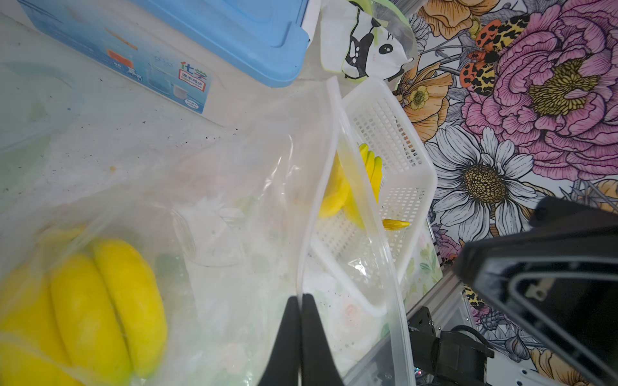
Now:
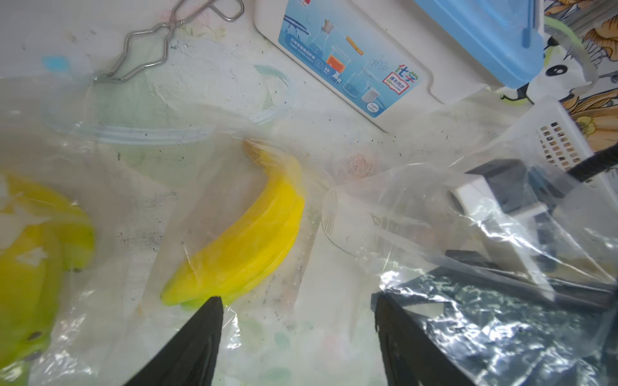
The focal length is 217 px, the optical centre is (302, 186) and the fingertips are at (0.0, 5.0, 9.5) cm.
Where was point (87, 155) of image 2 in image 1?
out of view
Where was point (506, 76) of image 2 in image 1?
[263, 78]
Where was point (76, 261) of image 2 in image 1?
out of view
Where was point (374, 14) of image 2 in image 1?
[114, 6]
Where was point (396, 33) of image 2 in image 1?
[150, 28]
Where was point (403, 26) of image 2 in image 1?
[151, 22]
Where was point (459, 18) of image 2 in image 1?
[185, 19]
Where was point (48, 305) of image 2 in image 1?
out of view
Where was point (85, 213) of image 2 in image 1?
out of view
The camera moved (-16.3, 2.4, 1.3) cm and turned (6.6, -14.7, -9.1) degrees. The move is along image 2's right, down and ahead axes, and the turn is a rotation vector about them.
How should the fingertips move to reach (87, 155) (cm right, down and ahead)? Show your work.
Match in image 1: out of view, so can't triangulate
Estimated depth ≈ 21.9 cm
Right of the camera ≈ -21.8 cm
Down from the camera ≈ -3.0 cm
From the fingertips = (right, down, depth) - fingertips = (-21.8, -3.0, 21.9) - (0.0, 5.0, 9.5) = (-21.8, -8.0, 12.4) cm
If I closed now, would that point be between the fingertips? no
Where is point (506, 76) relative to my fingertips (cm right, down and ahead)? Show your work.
Match in image 1: (263, 78)
Lens distortion: small
Corrected for the turn = (263, 78) rotated by (-6.6, 14.7, 9.1) degrees = (334, 108)
Disparity in x = 334 - 506 = -172 px
Pixels from centre = 334 - 302 = 32 px
Depth = (focal length · move right - pixels from centre · move ahead) / disparity = (217 · (-16.3) - 32 · 1.3) / (-172) = (-3537.1 - 41.6) / (-172) = -3578.7 / (-172) = 20.8 cm
Right of the camera ≈ 19.7 cm
Down from the camera ≈ -9.9 cm
From the fingertips = (right, down, depth) - fingertips = (19.7, -9.9, 20.8) - (0.0, 5.0, 9.5) = (19.7, -14.9, 11.3) cm
If I closed now, would that point be between the fingertips? no
